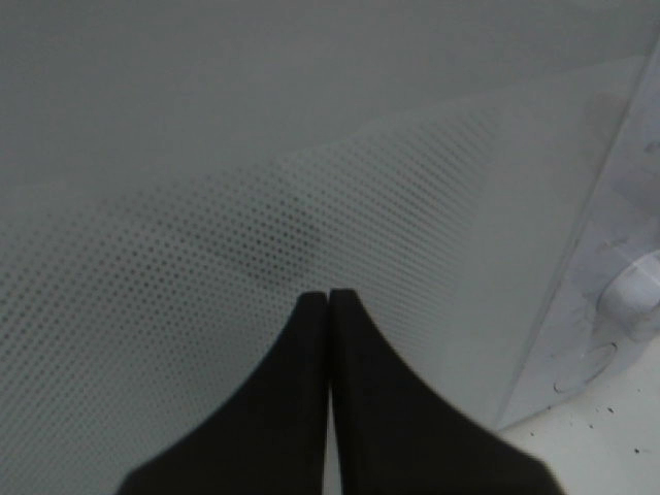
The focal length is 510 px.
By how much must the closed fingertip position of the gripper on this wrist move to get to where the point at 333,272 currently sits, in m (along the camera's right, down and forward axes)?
(0.002, -0.017, 0.034)

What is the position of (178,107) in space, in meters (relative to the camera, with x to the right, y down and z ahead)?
(-0.032, -0.025, 0.108)

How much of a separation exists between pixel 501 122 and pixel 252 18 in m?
0.085

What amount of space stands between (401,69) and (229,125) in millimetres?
46

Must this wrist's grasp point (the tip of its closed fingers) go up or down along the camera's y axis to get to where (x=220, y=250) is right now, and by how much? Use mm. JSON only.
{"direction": "up", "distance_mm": 25}

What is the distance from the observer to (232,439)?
0.212ft

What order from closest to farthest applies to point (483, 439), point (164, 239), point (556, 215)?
point (483, 439)
point (164, 239)
point (556, 215)

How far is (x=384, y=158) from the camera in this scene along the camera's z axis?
0.463 feet

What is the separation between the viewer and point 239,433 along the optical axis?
0.067 meters

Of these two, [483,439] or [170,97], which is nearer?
[483,439]

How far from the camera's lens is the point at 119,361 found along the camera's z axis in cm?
13.4

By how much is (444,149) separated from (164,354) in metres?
0.098

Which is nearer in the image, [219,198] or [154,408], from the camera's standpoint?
[219,198]

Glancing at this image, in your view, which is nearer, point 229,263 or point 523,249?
point 229,263

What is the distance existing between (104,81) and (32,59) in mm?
12

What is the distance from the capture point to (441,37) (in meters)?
0.130

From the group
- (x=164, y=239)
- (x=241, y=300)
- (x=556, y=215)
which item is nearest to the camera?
(x=164, y=239)

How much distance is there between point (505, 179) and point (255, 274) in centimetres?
9.0

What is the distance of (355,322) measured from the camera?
10.0 cm

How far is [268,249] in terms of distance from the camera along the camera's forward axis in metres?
0.138

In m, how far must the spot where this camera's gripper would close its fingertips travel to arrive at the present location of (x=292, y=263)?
0.033

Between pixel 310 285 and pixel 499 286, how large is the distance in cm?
9.0

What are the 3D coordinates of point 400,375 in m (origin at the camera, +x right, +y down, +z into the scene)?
(0.012, 0.024, 0.082)

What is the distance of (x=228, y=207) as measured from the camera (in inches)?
4.96

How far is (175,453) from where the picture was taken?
0.203 feet

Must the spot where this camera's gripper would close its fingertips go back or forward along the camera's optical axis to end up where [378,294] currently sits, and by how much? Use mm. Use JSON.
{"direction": "forward", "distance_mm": 49}

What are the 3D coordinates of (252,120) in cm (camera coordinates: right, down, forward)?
(-1.7, -2.4, 11.7)
